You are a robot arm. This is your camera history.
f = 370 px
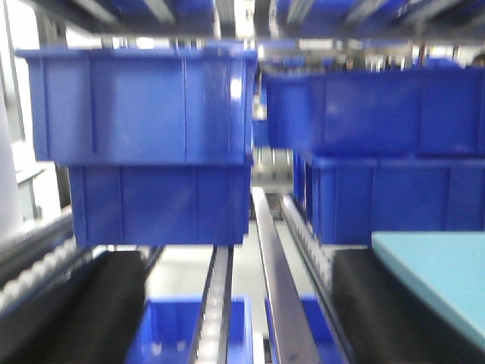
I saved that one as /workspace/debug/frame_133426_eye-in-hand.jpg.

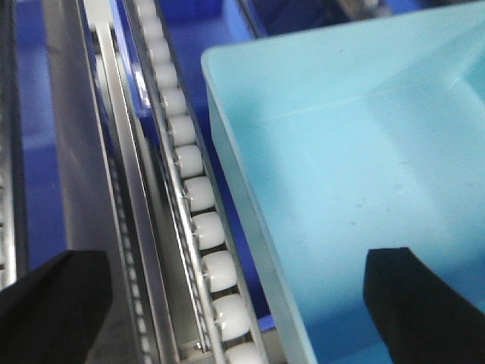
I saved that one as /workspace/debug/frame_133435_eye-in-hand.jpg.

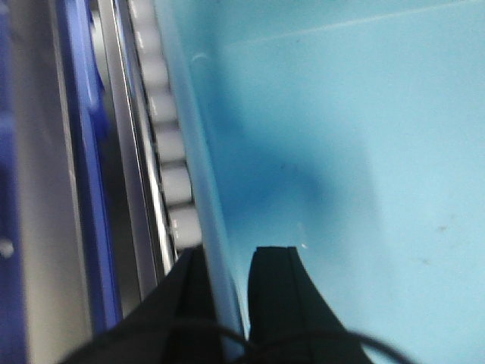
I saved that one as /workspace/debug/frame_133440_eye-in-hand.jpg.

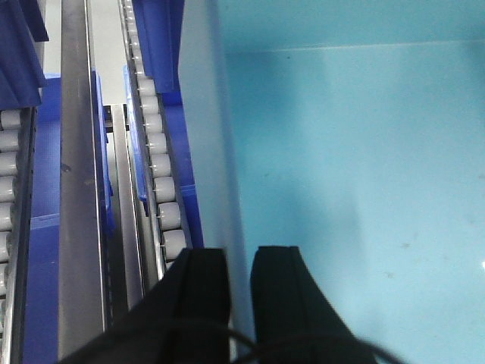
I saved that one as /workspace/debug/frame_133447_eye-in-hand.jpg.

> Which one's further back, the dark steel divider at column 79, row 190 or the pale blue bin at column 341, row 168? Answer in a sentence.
Comparing how far the dark steel divider at column 79, row 190 and the pale blue bin at column 341, row 168 are from the camera, the farther is the dark steel divider.
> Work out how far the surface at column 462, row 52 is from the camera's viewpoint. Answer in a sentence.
From where the picture was taken, the surface at column 462, row 52 is about 9.8 inches away.
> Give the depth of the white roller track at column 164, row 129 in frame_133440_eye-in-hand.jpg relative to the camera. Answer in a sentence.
By my estimate, the white roller track at column 164, row 129 in frame_133440_eye-in-hand.jpg is 9.9 inches from the camera.
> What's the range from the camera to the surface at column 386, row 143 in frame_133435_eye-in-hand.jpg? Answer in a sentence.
Along the camera's viewing axis, the surface at column 386, row 143 in frame_133435_eye-in-hand.jpg is 14.1 inches out.
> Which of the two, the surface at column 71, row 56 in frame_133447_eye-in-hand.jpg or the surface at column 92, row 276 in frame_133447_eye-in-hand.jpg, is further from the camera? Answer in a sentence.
Of the pair the surface at column 71, row 56 in frame_133447_eye-in-hand.jpg and the surface at column 92, row 276 in frame_133447_eye-in-hand.jpg, the one farther out is the surface at column 71, row 56 in frame_133447_eye-in-hand.jpg.
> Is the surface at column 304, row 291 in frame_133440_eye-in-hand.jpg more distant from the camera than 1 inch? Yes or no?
yes
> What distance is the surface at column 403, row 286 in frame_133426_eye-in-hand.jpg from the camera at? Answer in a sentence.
The z-distance from the camera to the surface at column 403, row 286 in frame_133426_eye-in-hand.jpg is 4.1 inches.
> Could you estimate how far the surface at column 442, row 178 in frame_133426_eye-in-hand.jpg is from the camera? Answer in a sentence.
The camera is separated from the surface at column 442, row 178 in frame_133426_eye-in-hand.jpg by 26.8 inches.
